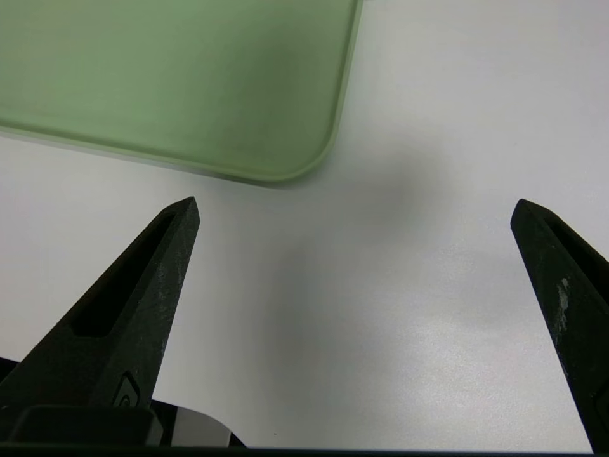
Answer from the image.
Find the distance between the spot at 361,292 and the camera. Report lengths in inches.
The camera is 9.0 inches from the spot at 361,292.
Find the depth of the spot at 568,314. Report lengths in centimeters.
Looks like 8.7 centimeters.
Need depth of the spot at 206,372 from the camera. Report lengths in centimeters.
Depth: 24.4 centimeters.
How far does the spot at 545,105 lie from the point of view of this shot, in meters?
Maybe 0.210 meters.
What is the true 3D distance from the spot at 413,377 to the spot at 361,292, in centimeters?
Roughly 5.4 centimeters.
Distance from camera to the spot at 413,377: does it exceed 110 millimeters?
Yes
